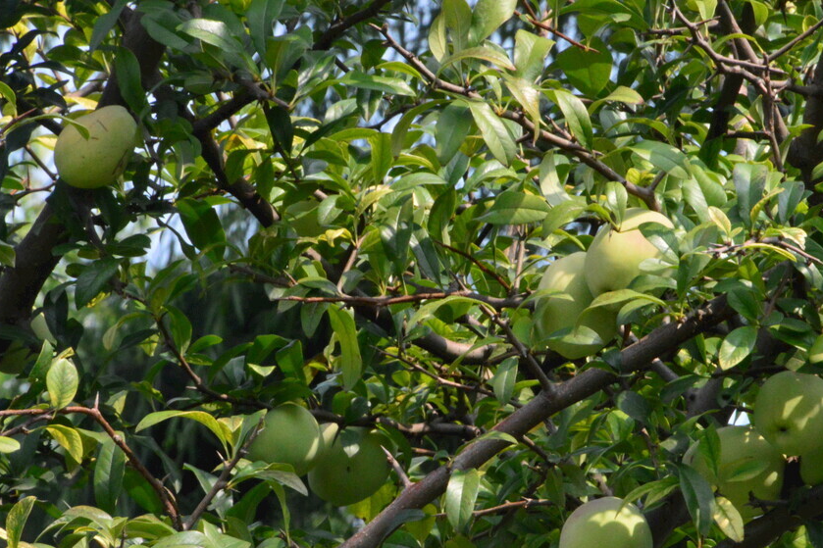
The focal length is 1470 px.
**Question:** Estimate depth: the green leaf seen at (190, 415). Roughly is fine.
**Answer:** 1.1 m.

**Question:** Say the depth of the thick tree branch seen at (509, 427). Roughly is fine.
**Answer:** 1.2 m.

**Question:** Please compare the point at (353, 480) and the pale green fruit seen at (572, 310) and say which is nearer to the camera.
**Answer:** The pale green fruit seen at (572, 310).

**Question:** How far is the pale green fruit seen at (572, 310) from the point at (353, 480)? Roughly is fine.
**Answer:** 0.3 m.

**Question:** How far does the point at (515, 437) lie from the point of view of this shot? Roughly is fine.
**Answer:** 1.2 m.

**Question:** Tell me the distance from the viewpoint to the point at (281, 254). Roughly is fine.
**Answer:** 1.3 m.

